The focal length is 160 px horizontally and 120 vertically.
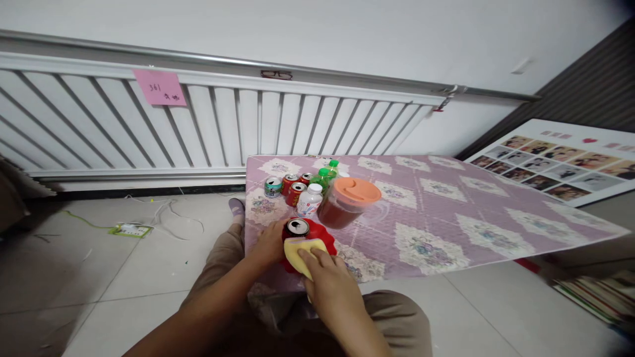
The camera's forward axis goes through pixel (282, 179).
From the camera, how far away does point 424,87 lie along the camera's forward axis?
0.837m

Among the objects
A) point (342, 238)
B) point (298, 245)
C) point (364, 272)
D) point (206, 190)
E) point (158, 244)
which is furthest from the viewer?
point (206, 190)

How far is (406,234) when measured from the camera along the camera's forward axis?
0.520 m

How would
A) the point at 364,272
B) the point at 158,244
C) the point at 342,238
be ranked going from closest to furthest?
the point at 364,272, the point at 342,238, the point at 158,244

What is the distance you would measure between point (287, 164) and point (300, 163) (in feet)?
0.284

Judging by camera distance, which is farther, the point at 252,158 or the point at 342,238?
the point at 252,158

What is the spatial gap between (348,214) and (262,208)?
0.285 metres

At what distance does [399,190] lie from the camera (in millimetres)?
740

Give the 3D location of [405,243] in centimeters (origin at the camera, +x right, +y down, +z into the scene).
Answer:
(38.7, 26.6, 49.0)

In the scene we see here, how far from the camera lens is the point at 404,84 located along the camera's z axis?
810mm

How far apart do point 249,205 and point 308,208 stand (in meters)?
0.230

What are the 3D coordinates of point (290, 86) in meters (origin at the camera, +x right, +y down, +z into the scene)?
(0.030, -0.503, 0.637)

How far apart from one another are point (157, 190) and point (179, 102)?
35.01 inches

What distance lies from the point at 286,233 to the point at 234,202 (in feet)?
2.433

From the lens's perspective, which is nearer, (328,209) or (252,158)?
(328,209)

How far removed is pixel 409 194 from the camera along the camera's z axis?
2.367 ft

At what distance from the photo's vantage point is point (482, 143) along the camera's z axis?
4.033ft

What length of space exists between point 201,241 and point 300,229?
34.27 inches

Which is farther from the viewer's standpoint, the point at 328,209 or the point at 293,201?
the point at 293,201

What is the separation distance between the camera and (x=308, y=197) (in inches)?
18.00

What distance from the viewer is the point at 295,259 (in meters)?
0.309

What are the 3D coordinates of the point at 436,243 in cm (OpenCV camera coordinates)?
(49.5, 27.6, 50.3)

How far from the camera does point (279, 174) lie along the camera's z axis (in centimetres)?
77.3
